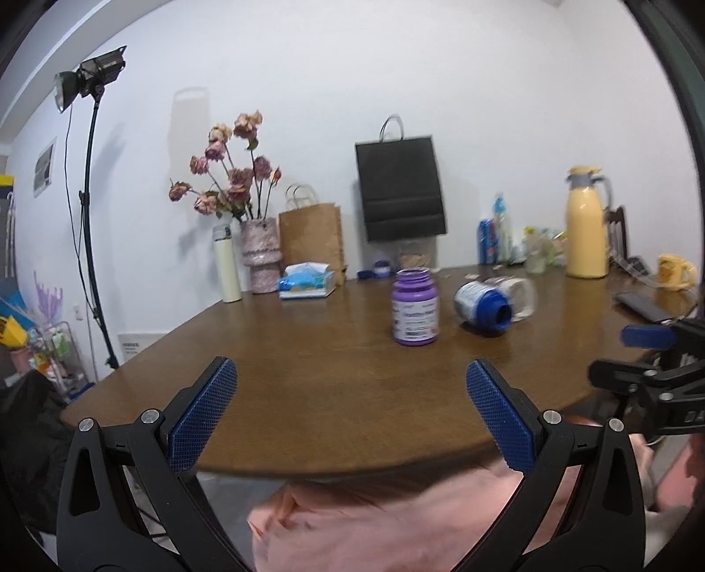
[request] So how far away from us is the spot at [463, 377] in this picture?
[reply] 264 millimetres
[request] Which of the spot at [294, 106] or the spot at [412, 440] is the shorter distance from the camera?
[reply] the spot at [412, 440]
[request] Of the spot at [341, 133] and the spot at [345, 319], which is a longer way from the camera?
[reply] the spot at [341, 133]
[request] depth of the spot at [380, 129]
[reply] 861 millimetres
[request] Is it more than 200 millimetres from the camera to the spot at [378, 364]?
[reply] yes
[request] how far is it the spot at [345, 319] to the spot at [380, 129]
[reply] 721 millimetres
